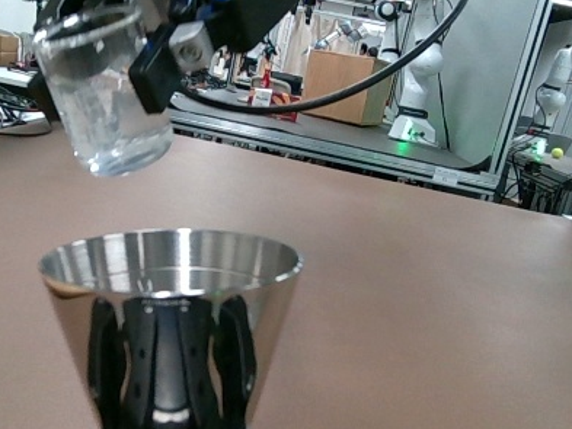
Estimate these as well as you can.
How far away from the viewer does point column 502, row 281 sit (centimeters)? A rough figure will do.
It's about 71 centimeters away.
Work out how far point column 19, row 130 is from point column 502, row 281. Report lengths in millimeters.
Approximately 803 millimeters.
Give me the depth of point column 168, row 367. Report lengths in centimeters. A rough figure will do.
Maybe 9 centimeters.
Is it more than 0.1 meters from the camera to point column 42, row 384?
yes
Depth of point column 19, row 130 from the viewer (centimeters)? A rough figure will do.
Somewhere near 95 centimeters.
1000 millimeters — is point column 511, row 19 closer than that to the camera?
no
